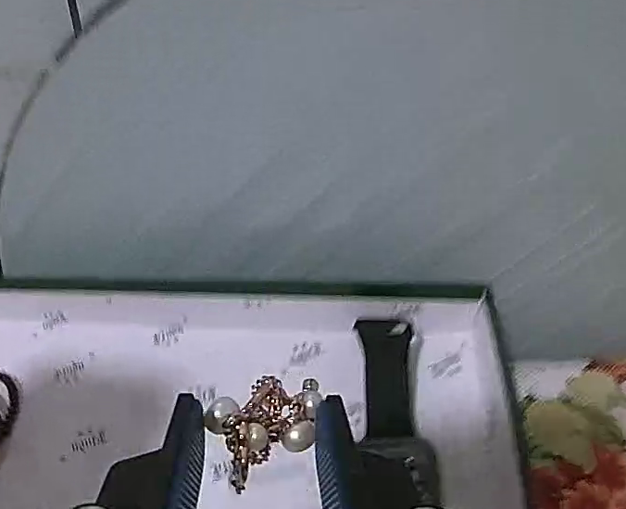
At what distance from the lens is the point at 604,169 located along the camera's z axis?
25.3cm

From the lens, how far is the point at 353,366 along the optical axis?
28.1 cm

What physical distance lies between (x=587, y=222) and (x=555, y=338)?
3.42 inches

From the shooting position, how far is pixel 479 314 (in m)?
0.277

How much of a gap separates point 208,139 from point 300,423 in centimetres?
15.6

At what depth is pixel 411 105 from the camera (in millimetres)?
240

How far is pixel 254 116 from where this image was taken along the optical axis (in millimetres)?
246

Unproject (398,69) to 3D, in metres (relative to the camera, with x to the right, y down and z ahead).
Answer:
(0.037, -0.077, 0.230)

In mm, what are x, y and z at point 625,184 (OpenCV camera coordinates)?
(160, -36, 258)

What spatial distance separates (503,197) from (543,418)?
0.109 metres

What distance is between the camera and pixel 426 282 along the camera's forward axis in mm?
302

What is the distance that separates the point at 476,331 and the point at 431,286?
34 millimetres

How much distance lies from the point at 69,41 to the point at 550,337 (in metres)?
0.309

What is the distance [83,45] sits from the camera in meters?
0.224

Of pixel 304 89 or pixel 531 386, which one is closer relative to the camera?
pixel 304 89

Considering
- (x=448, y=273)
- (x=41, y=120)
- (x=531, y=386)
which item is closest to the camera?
(x=41, y=120)

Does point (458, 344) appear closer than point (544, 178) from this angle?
No

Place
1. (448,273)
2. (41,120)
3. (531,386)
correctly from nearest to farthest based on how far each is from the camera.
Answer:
(41,120) → (531,386) → (448,273)

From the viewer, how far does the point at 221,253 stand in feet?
0.976

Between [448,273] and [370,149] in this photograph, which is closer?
[370,149]

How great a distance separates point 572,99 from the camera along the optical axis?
0.763 ft

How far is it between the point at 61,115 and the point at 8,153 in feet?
0.137

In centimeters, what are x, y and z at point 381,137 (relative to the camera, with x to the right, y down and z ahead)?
(3.1, -5.2, 25.1)
